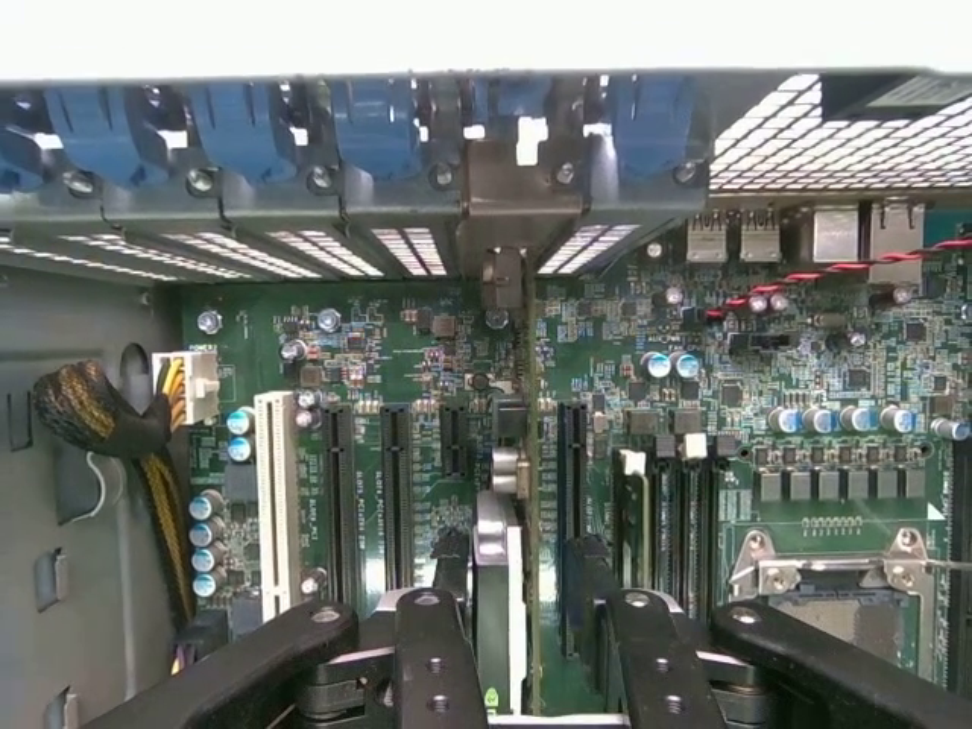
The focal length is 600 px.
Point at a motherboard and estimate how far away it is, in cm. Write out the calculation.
Position in the image: (757, 451)
Opposite edges: (218, 498), (951, 456)
Size in pixels = sqrt((951 - 218)**2 + (498 - 456)**2) = 734 px
True size ~ 26.4 cm
Depth = focal length * true size / size in pixels = 600 * 26.4 / 734 = 21.6 cm
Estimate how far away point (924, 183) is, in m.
0.167
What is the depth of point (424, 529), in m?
0.212
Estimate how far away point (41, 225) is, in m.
0.103
